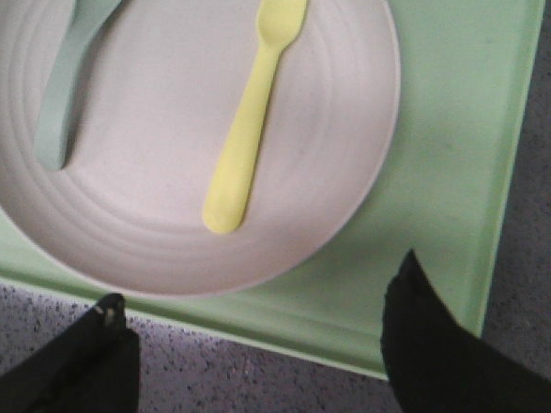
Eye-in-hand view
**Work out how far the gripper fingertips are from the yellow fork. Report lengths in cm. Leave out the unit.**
20.5

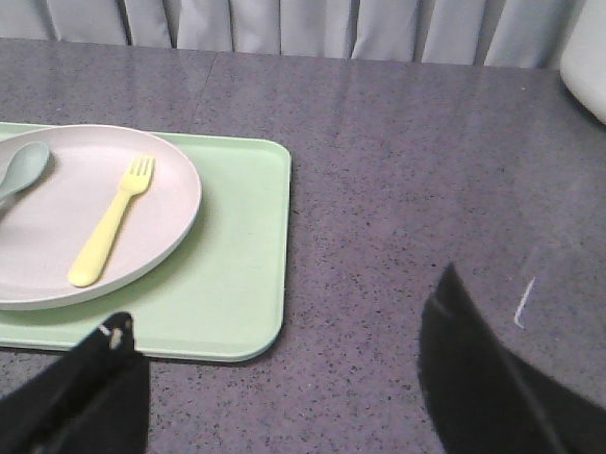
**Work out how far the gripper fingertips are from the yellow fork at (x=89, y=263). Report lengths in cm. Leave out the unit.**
31.0

